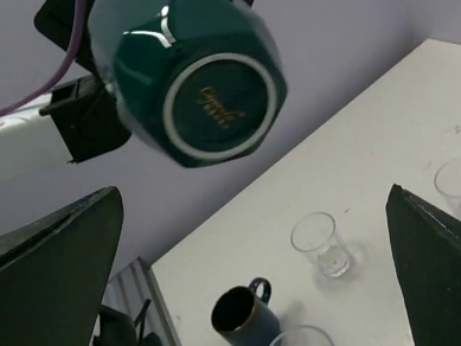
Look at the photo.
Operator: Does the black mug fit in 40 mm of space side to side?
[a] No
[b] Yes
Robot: [a]
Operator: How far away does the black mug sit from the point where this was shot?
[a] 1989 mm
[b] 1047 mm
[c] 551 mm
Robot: [c]
